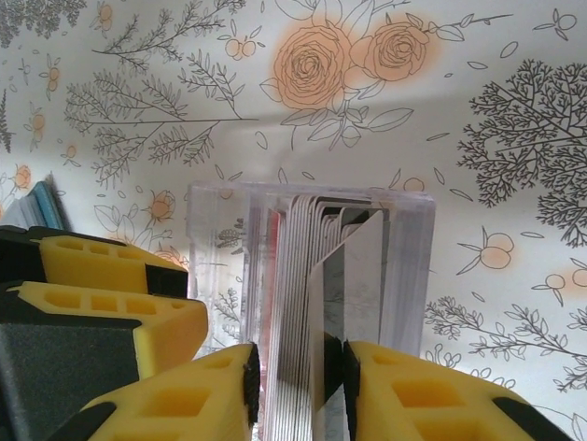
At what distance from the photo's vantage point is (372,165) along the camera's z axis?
0.551 ft

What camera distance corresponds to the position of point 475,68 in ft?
0.490

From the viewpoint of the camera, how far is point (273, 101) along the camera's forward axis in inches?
7.38

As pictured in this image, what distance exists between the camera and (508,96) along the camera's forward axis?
0.145 m

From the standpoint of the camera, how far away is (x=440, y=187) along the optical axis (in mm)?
156

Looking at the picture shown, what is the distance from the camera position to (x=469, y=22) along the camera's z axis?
0.150 meters

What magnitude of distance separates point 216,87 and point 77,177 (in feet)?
0.409

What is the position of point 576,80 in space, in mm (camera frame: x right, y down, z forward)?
(107, -53, 136)

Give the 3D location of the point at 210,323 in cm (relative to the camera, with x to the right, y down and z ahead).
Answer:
(-4.8, 5.9, 20.9)

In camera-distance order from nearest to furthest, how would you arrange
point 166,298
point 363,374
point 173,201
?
point 363,374 → point 166,298 → point 173,201

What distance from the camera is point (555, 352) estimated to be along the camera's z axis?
0.140 m

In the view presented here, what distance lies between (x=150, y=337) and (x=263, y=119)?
0.400 feet

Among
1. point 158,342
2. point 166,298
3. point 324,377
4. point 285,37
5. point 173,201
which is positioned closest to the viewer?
point 324,377

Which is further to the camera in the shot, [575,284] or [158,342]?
[575,284]

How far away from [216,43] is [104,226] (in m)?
0.137

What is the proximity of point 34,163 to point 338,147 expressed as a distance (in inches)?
9.27

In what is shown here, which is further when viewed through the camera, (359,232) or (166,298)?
(166,298)

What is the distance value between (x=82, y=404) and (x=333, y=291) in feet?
0.267

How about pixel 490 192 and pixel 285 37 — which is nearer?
pixel 490 192

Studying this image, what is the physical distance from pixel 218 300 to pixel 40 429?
0.353 ft

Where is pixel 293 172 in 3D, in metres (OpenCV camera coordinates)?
(0.000, -0.024, 0.184)

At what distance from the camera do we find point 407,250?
6.27 inches

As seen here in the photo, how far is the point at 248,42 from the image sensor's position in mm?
193
